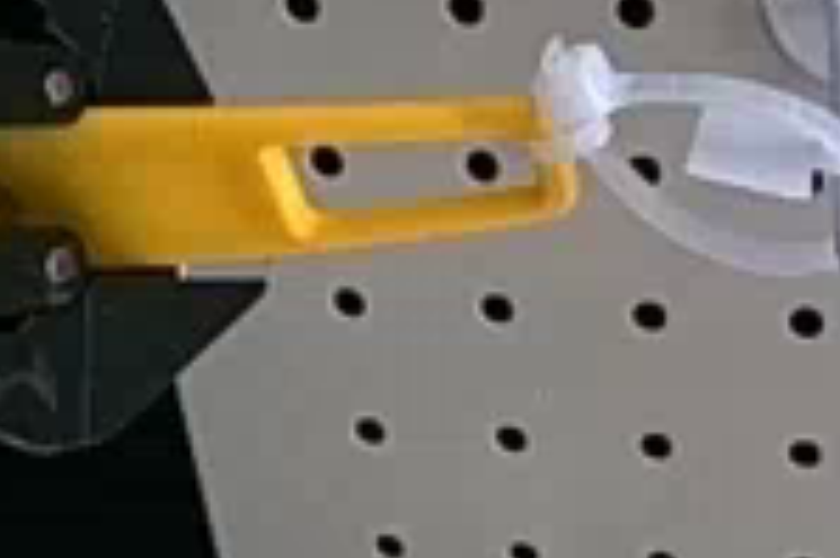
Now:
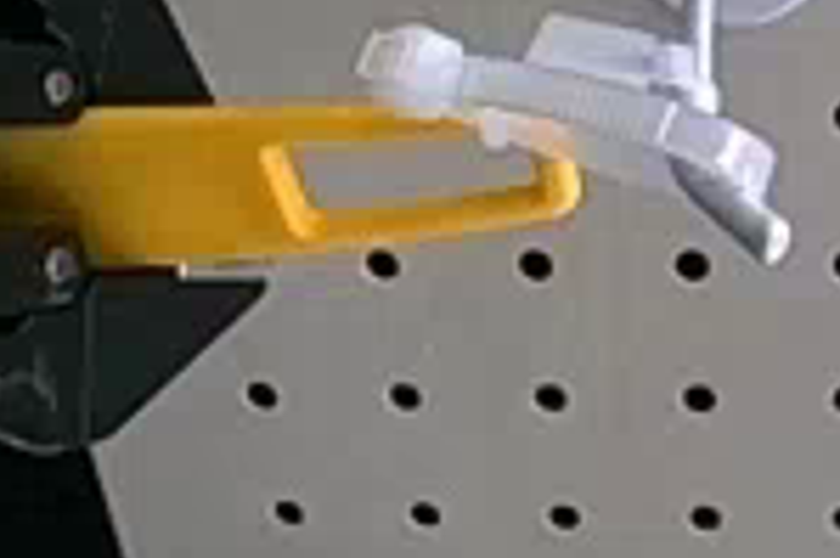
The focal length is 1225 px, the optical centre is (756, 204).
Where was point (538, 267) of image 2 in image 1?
[652, 318]
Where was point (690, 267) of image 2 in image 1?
[804, 324]
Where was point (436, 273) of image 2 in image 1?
[549, 319]
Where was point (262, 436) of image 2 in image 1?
[367, 471]
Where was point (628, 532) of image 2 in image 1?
out of view
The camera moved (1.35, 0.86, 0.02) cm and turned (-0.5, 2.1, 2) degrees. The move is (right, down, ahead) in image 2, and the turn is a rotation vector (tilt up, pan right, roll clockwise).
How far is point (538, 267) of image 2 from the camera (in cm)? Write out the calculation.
Same point in image 1: (652, 318)
Lens distortion: small
Corrected for the turn = (652, 318) rotated by (0.5, -2.1, -2) degrees = (611, 312)
Shift in x = 611 - 538 = 73 px
Pixels from centre = 611 - 756 = -145 px
Depth = (focal length * move right - pixels from centre * move ahead) / shift = (1225 * 1.35 - (-145) * 0.02) / 73 = (1653.75 - (-2.9)) / 73 = 1656.65 / 73 = 22.7 cm
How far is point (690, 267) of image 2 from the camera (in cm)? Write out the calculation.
Same point in image 1: (804, 324)
Lens distortion: small
Corrected for the turn = (804, 324) rotated by (0.5, -2.1, -2) degrees = (763, 312)
Shift in x = 763 - 690 = 73 px
Pixels from centre = 763 - 756 = 7 px
Depth = (focal length * move right - pixels from centre * move ahead) / shift = (1225 * 1.35 - 7 * 0.02) / 73 = (1653.75 - 0.14) / 73 = 1653.61 / 73 = 22.7 cm
